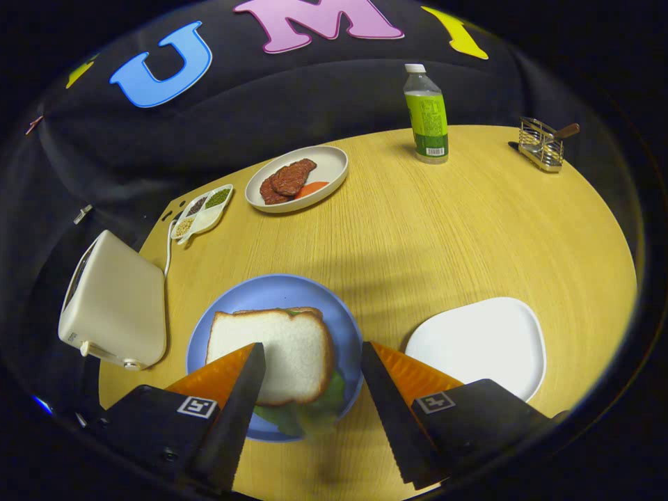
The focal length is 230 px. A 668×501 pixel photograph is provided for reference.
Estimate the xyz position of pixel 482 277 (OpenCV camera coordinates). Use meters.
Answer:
(0.160, 0.030, 0.205)

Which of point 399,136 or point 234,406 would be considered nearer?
point 234,406

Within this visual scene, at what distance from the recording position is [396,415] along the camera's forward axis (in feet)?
0.24

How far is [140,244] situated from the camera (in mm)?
760

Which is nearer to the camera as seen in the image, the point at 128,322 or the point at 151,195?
the point at 128,322

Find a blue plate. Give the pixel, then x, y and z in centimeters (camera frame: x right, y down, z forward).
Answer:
[250, 294], at (-9.8, 6.0, 25.3)

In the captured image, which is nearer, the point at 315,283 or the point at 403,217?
the point at 315,283

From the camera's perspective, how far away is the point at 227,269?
0.32m

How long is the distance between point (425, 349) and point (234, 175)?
0.62 m

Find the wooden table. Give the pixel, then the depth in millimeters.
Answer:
(454, 229), 254 millimeters

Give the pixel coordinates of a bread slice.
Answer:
[280,348]

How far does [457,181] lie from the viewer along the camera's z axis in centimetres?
30.7

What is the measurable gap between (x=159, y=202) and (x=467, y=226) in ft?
3.17

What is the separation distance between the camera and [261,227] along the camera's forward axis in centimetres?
36.3

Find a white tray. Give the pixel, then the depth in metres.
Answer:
[482, 344], 0.158 metres

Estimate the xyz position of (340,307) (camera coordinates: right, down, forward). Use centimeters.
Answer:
(0.7, 6.0, 20.2)

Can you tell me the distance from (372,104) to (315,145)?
208 millimetres

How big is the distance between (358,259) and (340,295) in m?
0.05

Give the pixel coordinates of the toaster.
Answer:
(113, 306)

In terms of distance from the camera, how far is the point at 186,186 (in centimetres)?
64.9

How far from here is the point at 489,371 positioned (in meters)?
0.14

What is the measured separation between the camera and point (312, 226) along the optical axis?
1.073 ft
